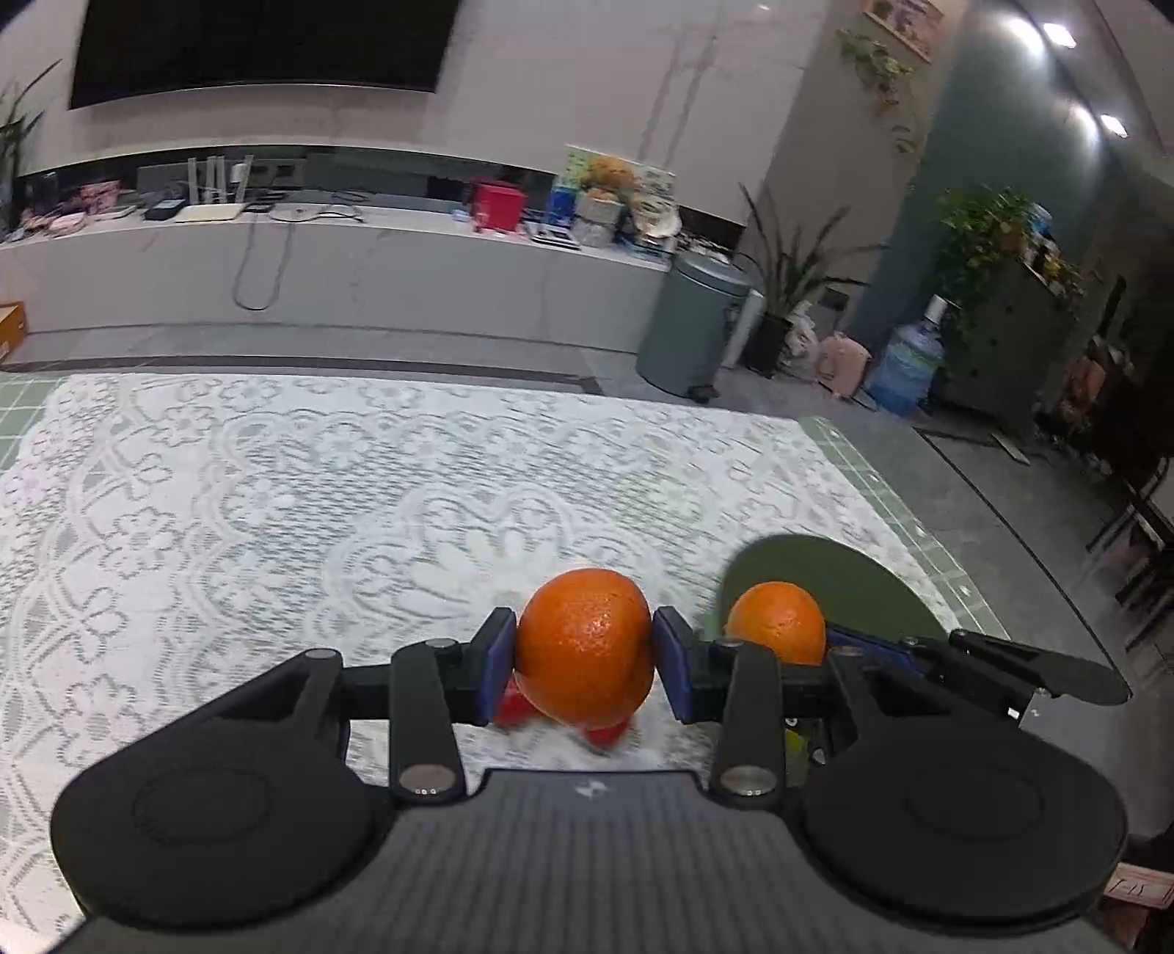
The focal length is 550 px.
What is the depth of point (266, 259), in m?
1.183
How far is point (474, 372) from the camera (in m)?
1.405
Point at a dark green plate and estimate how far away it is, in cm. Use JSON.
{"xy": [858, 594], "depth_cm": 36.2}
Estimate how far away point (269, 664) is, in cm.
25.8
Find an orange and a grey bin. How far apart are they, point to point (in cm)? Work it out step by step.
Orange: at (585, 630), depth ≈ 13.7 cm
Grey bin: at (703, 293), depth ≈ 143.9 cm
Difference across the image ≈ 66.7 cm
Depth difference = 143.9 - 13.7 = 130.2 cm
Total distance = √(difference across the image² + depth difference²) = √(66.7² + 130.2²) = 146.3 cm
